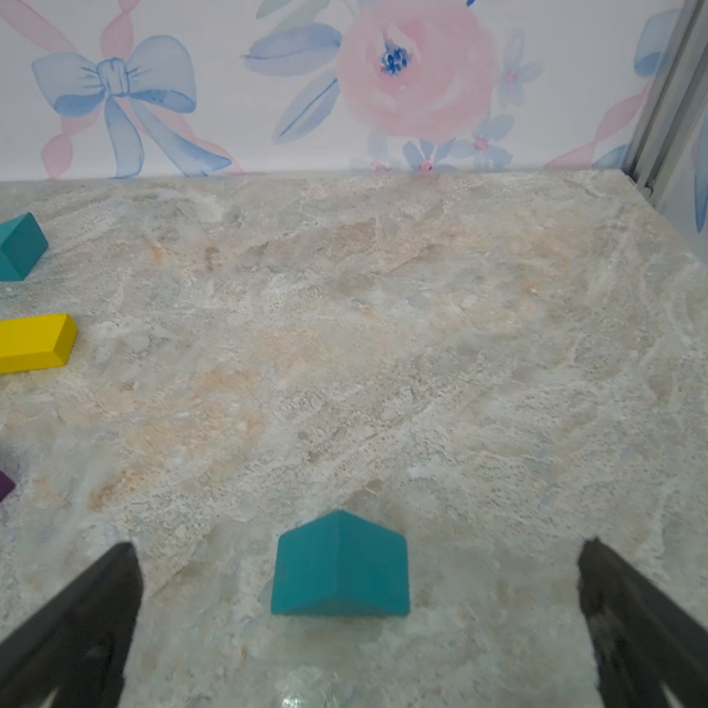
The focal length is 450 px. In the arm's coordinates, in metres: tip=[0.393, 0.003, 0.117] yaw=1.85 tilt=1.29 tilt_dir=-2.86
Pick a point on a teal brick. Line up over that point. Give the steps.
Teal brick: at (338, 557)
Where the gripper would land: (371, 680)
Gap right in the picture ≈ -0.012 m
Gap up in the picture ≈ 0.031 m
Picture right, in the arm's axes = (cos(yaw), sin(yaw)) = (cos(1.85), sin(1.85)) = (-0.276, 0.961)
Picture up, in the arm's axes = (-sin(yaw), cos(yaw)) = (-0.961, -0.276)
Move = gap right · picture right + gap up · picture up = -0.012 · (-0.276, 0.961) + 0.031 · (-0.961, -0.276) = (-0.026, -0.020) m
Goal = tip + move = (0.393, 0.003) + (-0.026, -0.020) = (0.367, -0.017) m
Distance to move = √((-0.026)² + (-0.020)²) = 0.033 m
Lined up to begin with (within 0.02 m)? 0.033 ≥ 0.02, so no
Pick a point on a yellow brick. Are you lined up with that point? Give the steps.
Yellow brick: at (20, 345)
Where the gripper would land: (371, 680)
Gap right in the picture ≈ -0.207 m
Gap up in the picture ≈ 0.142 m
Picture right, in the arm's axes = (cos(yaw), sin(yaw)) = (cos(1.85), sin(1.85)) = (-0.276, 0.961)
Picture up, in the arm's axes = (-sin(yaw), cos(yaw)) = (-0.961, -0.276)
Move = gap right · picture right + gap up · picture up = -0.207 · (-0.276, 0.961) + 0.142 · (-0.961, -0.276) = (-0.079, -0.238) m
Goal = tip + move = (0.393, 0.003) + (-0.079, -0.238) = (0.314, -0.235) m
Distance to move = √((-0.079)² + (-0.238)²) = 0.251 m
Lined up (within 0.02 m)? 0.251 ≥ 0.02, so no
